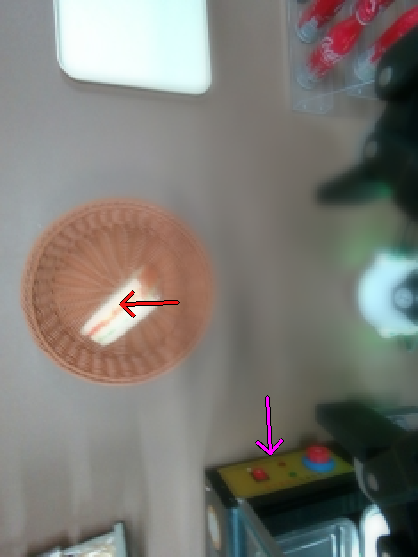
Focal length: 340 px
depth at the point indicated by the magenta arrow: 26.1 inches
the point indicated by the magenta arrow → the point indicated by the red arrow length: 17.1 inches
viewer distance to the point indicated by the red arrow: 18.8 inches
